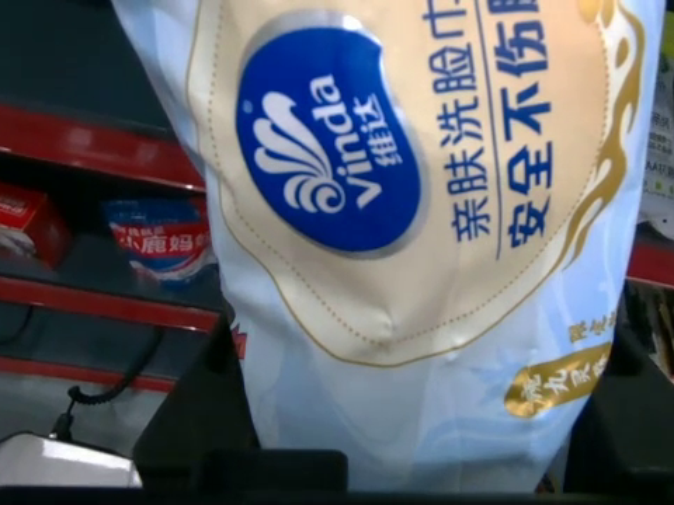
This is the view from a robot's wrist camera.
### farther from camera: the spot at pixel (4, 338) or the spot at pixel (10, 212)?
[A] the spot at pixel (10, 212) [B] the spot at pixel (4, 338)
[B] the spot at pixel (4, 338)

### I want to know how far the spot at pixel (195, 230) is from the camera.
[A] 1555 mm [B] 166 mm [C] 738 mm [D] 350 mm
[C] 738 mm

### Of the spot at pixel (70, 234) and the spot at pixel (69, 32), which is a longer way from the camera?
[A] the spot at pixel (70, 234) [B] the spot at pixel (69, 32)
[A] the spot at pixel (70, 234)

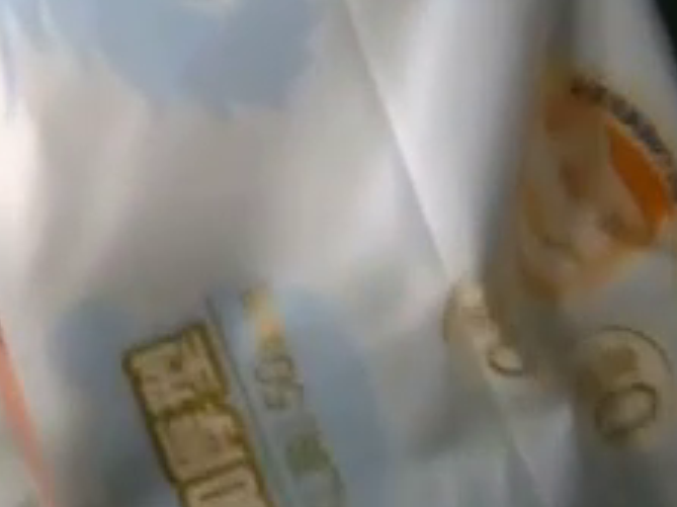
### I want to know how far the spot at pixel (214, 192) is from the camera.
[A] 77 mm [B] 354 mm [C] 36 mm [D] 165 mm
[A] 77 mm

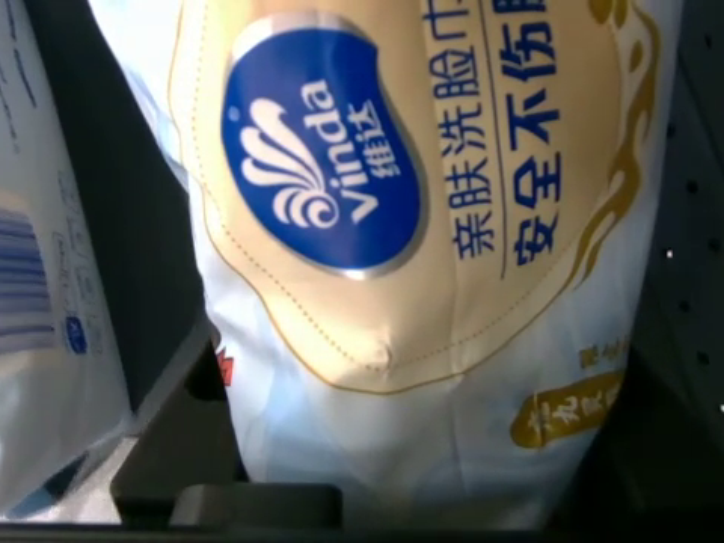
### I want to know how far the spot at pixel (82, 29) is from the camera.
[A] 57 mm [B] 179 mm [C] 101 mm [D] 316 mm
[B] 179 mm

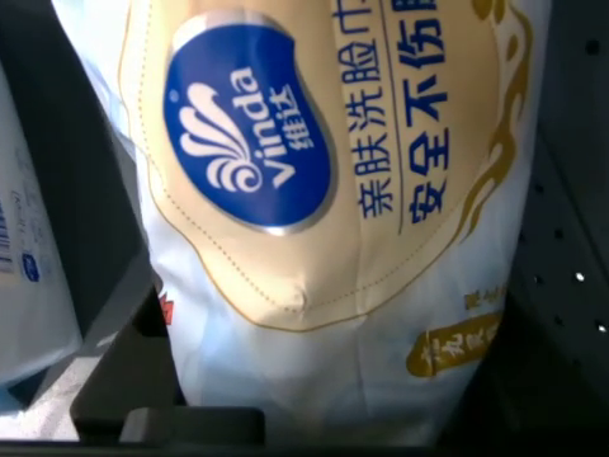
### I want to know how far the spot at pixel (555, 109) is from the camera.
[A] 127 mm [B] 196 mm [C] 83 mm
[B] 196 mm

